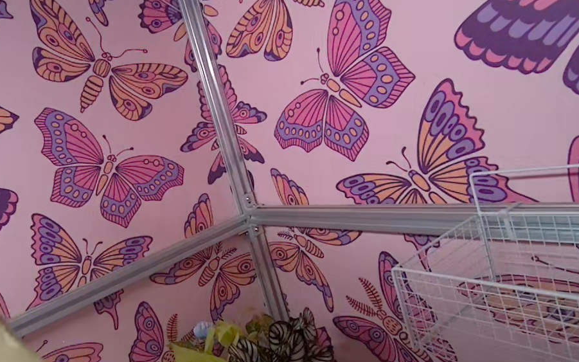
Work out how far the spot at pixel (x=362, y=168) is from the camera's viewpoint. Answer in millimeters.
693 mm.
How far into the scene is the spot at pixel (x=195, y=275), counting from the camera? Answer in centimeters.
88.6 cm.
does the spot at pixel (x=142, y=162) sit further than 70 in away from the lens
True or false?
False.
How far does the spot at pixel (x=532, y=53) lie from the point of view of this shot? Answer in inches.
18.9 in.
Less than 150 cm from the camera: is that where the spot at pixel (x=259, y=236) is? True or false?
True.
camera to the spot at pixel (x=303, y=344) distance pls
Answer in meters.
0.694 m.
